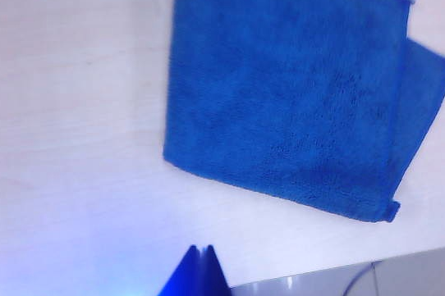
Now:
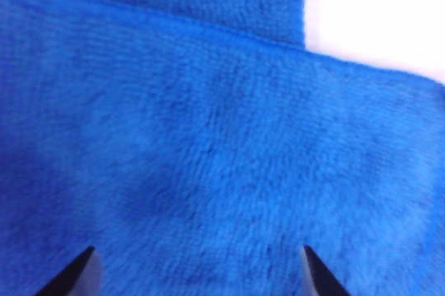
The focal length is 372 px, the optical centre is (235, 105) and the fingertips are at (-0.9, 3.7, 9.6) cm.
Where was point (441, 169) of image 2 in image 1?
[402, 33]
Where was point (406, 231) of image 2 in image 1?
[388, 59]
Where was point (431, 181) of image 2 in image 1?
[398, 37]
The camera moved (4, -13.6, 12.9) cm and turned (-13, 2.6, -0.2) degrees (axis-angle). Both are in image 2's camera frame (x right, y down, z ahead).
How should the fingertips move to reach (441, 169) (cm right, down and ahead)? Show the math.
Match in image 1: (402, 33)
Lens distortion: small
With the camera's turn undone = (402, 33) rotated by (13, -2.6, 0.2) degrees = (394, -57)
Disparity in y = -57 − 169 = -226 px
Pixels from centre = -57 − 105 = -162 px
Depth = (focal length × move down − pixels from centre × move ahead) ÷ disparity = (372 × (-13.6) − (-162) × 12.9) ÷ (-226) = (-5059.2 − (-2089.8)) ÷ (-226) = -2969.4 ÷ (-226) = 13.1 cm
Right of the camera = (x − centre x) × depth ÷ focal length = (441 − 235) × 13.1 ÷ 372 = 7.3 cm
Down from the camera = (y − centre y) × depth ÷ focal length = (169 − 105) × 13.1 ÷ 372 = 2.3 cm
Offset = (right, down, depth) − fingertips = (7.3, 2.3, 13.1) − (-0.9, 3.7, 9.6) = (8.2, -1.4, 3.5) cm
Between the fingers? no
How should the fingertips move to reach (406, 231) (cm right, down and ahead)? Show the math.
Match in image 1: (388, 59)
Lens distortion: small
With the camera's turn undone = (388, 59) rotated by (13, -2.6, 0.2) degrees = (377, -29)
Disparity in y = -29 − 231 = -260 px
Pixels from centre = -29 − 105 = -134 px
Depth = (focal length × move down − pixels from centre × move ahead) ÷ disparity = (372 × (-13.6) − (-134) × 12.9) ÷ (-260) = (-5059.2 − (-1728.6)) ÷ (-260) = -3330.6 ÷ (-260) = 12.8 cm
Right of the camera = (x − centre x) × depth ÷ focal length = (406 − 235) × 12.8 ÷ 372 = 5.9 cm
Down from the camera = (y − centre y) × depth ÷ focal length = (231 − 105) × 12.8 ÷ 372 = 4.3 cm
Offset = (right, down, depth) − fingertips = (5.9, 4.3, 12.8) − (-0.9, 3.7, 9.6) = (6.8, 0.6, 3.2) cm
Between the fingers? no
